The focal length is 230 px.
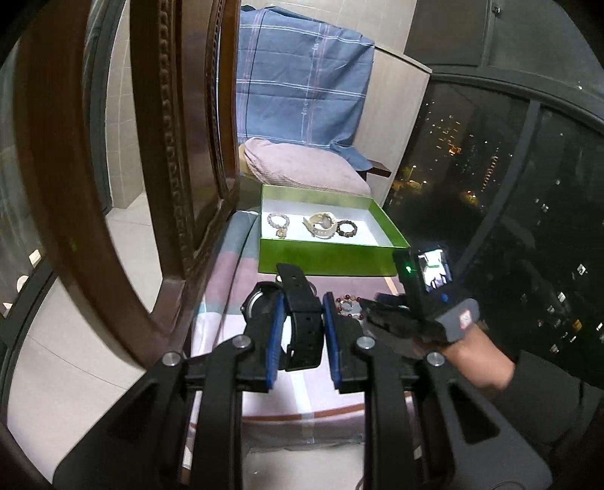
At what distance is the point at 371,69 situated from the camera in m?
0.927

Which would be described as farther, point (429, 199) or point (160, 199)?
point (429, 199)

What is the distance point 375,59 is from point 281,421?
4.665 feet

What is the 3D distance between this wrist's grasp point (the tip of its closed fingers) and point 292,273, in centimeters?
1.7

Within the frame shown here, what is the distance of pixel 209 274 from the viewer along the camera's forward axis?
312mm

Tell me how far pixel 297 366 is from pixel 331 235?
0.412 metres

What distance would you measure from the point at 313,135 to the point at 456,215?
0.801m

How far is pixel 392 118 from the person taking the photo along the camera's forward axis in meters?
1.122

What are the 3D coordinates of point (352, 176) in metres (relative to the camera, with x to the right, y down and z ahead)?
(0.154, -0.189, 0.673)

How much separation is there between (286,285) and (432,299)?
179 millimetres

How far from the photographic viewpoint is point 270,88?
939 mm

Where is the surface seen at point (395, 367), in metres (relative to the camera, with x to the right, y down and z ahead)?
(0.031, 0.043, 0.064)

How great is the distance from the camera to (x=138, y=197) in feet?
3.889

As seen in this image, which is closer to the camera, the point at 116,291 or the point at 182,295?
the point at 116,291

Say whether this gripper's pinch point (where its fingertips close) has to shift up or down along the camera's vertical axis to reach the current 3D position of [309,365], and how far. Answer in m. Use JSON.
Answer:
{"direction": "down", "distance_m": 0.030}

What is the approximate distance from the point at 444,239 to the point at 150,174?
3.737 feet

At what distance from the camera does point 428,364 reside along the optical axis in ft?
0.203

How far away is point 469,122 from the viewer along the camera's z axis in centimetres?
76.8

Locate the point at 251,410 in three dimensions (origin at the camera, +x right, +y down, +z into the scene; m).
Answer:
(-0.056, 0.191, 0.202)

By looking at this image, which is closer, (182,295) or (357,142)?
(182,295)

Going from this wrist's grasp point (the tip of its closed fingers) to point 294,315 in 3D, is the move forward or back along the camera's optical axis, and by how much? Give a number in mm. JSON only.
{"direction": "back", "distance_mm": 24}

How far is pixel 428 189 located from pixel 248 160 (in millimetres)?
964

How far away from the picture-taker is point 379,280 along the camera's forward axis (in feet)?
1.390

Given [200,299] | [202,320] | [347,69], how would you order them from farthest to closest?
1. [347,69]
2. [200,299]
3. [202,320]

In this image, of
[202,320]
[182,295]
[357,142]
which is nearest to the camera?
[182,295]

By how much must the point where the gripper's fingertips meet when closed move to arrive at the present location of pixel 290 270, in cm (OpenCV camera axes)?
(-0.7, -1.6, 0.6)

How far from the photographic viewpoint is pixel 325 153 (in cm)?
81.7
